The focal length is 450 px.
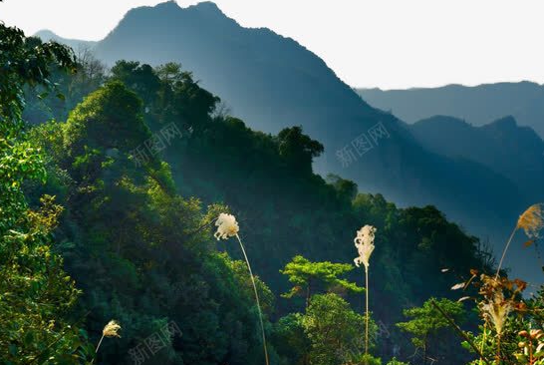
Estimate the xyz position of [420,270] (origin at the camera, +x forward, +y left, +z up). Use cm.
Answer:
(7376, -2449, -1449)

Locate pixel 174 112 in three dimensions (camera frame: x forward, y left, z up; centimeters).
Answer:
(5693, 1226, 888)

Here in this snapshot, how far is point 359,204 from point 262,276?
28.9 meters

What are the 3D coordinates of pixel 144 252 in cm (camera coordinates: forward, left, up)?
(2833, 793, -439)

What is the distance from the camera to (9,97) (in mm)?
5731

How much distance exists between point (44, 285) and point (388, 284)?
62.6 metres

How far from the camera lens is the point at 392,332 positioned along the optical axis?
5697 cm

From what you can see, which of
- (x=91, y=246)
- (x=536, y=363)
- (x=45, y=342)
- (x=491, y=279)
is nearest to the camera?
(x=491, y=279)

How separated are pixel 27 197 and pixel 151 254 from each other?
29.5 ft

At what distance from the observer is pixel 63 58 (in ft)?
20.4

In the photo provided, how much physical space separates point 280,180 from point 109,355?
45.5m

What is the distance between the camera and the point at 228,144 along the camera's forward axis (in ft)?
205

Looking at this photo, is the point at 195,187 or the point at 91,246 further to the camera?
the point at 195,187

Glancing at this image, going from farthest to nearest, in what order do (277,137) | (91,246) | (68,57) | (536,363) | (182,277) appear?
(277,137)
(182,277)
(91,246)
(68,57)
(536,363)

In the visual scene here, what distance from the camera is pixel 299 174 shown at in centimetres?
6611

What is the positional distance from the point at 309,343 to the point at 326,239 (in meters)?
35.4

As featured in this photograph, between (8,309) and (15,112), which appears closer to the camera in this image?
(8,309)

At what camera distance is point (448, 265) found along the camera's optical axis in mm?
71177

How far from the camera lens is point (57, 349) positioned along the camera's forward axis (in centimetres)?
463

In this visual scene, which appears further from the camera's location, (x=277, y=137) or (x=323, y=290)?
(x=277, y=137)

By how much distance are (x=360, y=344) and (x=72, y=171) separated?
21.0m

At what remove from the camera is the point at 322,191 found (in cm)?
6760

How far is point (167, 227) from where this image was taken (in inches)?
1138
